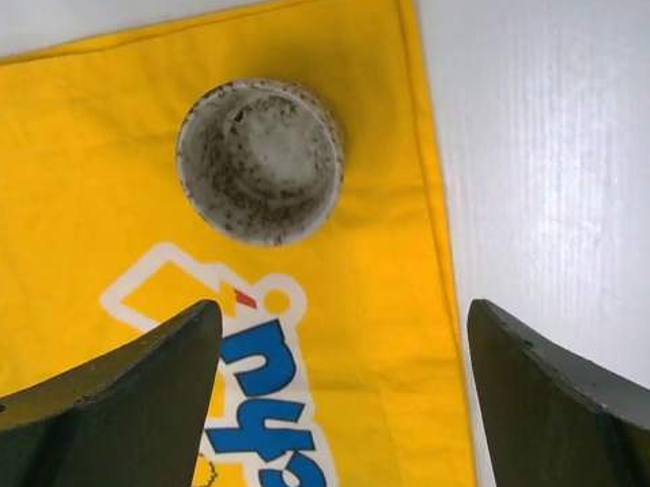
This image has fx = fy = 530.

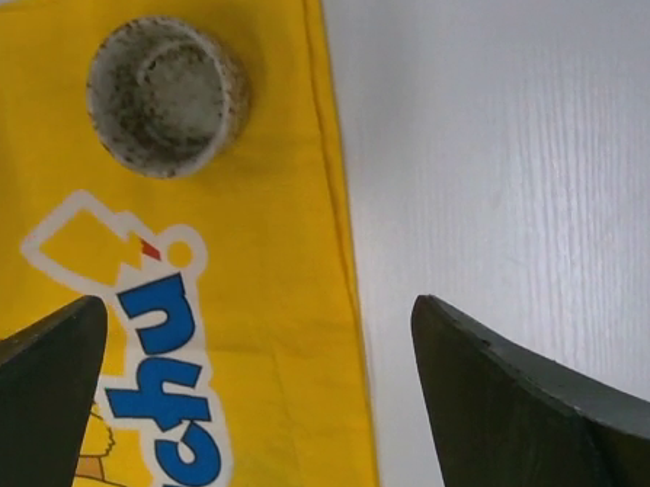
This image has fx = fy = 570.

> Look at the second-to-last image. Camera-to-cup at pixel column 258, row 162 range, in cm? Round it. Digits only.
26
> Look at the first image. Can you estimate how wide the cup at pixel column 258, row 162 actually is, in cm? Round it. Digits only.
7
